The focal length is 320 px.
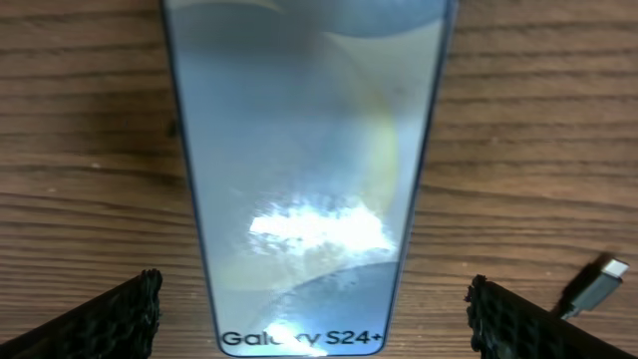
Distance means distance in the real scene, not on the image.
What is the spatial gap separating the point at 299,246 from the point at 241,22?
2.96 inches

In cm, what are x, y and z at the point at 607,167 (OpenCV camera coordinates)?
(10.7, -0.5, 11.9)

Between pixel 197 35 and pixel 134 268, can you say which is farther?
pixel 134 268

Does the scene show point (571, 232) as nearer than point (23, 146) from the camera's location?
No

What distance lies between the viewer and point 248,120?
0.095 m

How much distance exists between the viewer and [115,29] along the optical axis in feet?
0.295

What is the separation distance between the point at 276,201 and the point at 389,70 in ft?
0.178

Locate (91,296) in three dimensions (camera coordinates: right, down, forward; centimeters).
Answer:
(-9.6, 4.9, 13.5)

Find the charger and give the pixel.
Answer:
(598,284)

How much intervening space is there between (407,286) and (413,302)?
0.011 m

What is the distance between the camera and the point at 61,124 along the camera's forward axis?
10.1 centimetres

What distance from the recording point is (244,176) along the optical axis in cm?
10.4

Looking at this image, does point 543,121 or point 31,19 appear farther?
point 543,121

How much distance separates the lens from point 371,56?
0.089m

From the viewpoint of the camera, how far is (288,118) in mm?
96

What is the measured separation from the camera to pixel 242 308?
0.131m

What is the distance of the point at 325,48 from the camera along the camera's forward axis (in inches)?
3.43

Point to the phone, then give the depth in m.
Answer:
(310, 171), 0.104 m

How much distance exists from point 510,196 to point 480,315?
51 millimetres
